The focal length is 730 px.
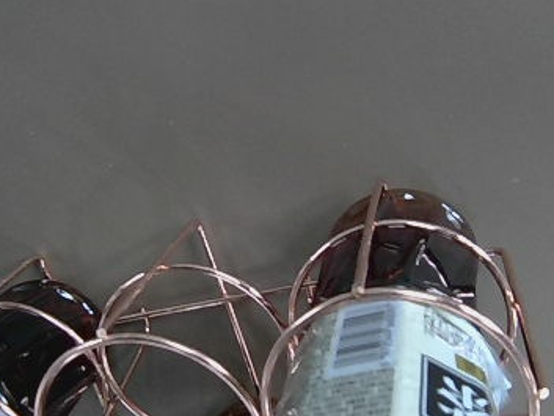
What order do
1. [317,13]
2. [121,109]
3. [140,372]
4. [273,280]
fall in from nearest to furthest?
[317,13], [121,109], [273,280], [140,372]

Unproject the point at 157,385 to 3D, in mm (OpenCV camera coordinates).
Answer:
(-64, 95, 383)

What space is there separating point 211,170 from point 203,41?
0.191 feet

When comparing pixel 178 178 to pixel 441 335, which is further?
pixel 178 178

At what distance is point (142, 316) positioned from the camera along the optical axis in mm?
365

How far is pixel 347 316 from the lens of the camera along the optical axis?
0.674 ft

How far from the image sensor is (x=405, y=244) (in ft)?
0.853

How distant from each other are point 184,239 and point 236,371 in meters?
0.078

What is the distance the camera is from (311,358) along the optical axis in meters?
0.199

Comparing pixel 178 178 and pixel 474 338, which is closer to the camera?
pixel 474 338

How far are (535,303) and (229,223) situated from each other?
0.490 feet

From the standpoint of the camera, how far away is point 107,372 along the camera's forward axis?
0.313 meters

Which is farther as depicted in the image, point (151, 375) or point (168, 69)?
point (151, 375)

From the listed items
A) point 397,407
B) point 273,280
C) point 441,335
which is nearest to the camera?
point 397,407

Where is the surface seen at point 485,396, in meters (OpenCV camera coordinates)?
(0.054, 0.049, 0.187)

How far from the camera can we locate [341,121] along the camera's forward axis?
0.322 m

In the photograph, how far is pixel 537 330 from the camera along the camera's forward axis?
0.350m

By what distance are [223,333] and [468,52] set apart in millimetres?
178

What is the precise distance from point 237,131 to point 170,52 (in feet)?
0.148

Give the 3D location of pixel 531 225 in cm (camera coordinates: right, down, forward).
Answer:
(11.5, 0.8, 33.1)

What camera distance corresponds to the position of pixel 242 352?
36.8 cm

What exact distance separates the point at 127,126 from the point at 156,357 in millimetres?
124

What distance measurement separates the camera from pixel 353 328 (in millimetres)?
199
